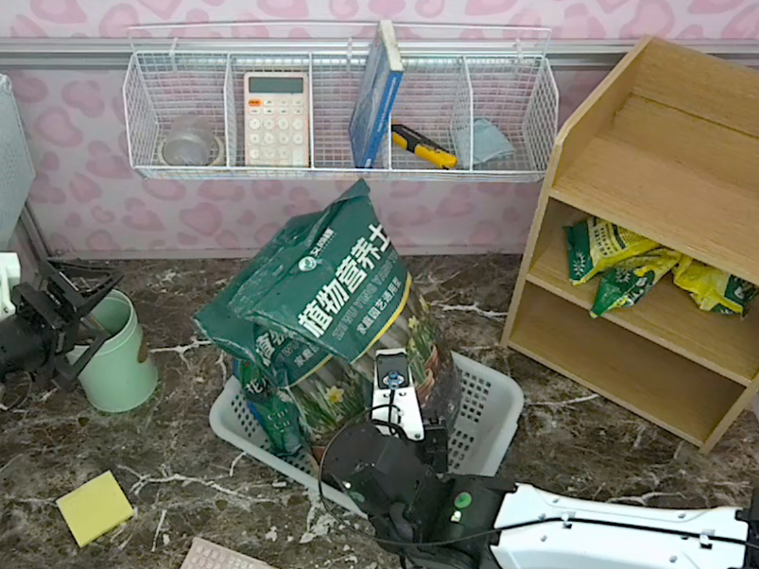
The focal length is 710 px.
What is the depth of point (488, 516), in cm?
57.6
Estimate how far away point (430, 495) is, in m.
0.62
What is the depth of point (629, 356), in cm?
106.6
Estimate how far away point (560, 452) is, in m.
0.99
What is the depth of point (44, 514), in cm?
93.4
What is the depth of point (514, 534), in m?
0.55
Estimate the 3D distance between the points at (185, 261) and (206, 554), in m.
0.53
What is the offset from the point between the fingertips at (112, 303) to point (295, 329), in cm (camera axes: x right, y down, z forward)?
19.9, 2.7, -1.1
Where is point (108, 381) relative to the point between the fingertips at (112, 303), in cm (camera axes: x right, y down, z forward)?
-8.3, 10.8, 23.6
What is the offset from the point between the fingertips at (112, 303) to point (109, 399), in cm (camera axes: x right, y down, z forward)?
-9.4, 13.8, 27.5
